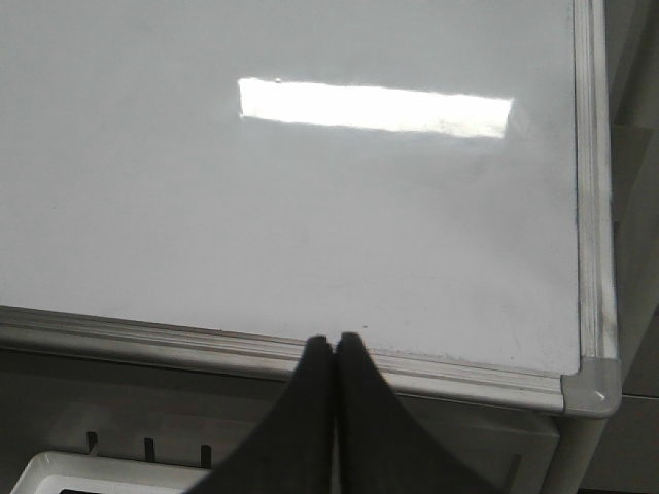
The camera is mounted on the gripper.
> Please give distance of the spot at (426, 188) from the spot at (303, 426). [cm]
23.4 cm
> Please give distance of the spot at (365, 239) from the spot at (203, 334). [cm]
10.3 cm
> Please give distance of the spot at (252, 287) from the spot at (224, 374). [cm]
4.8 cm
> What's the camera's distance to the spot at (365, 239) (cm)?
28.8 cm
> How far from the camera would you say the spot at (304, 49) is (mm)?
318 mm
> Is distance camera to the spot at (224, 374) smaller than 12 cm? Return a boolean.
false
